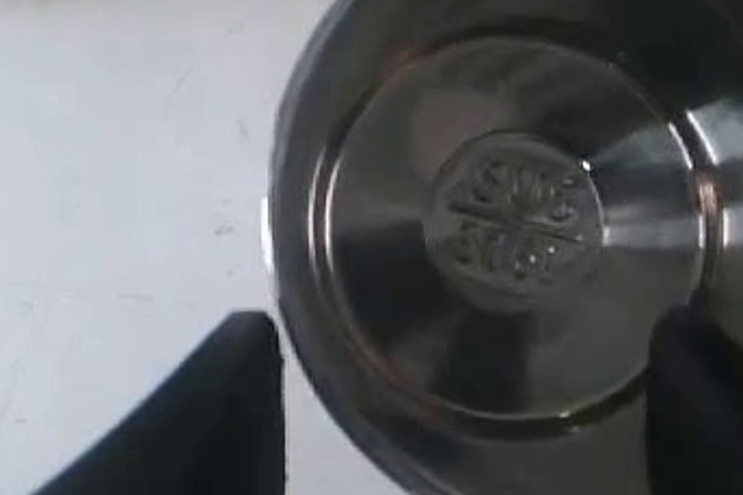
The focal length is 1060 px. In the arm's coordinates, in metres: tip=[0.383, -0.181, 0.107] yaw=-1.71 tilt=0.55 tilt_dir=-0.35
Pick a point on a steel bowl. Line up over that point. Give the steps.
Steel bowl: at (726, 161)
Where the gripper would land: (405, 346)
Offset right in the picture ≈ 0.047 m
Offset up in the picture ≈ 0.031 m
Picture right, in the arm's axes = (cos(yaw), sin(yaw)) = (cos(-1.71), sin(-1.71)) = (-0.139, -0.990)
Picture up, in the arm's axes = (-sin(yaw), cos(yaw)) = (0.990, -0.139)
Move = offset right × picture right + offset up × picture up = 0.047 × (-0.139, -0.990) + 0.031 × (0.990, -0.139) = (0.024, -0.051) m
Goal = tip + move = (0.383, -0.181) + (0.024, -0.051) = (0.407, -0.232) m
Length of the move = √(0.024² + (-0.051)²) = 0.056 m
Lined up already (within 0.02 m)? 0.056 ≥ 0.02, so no
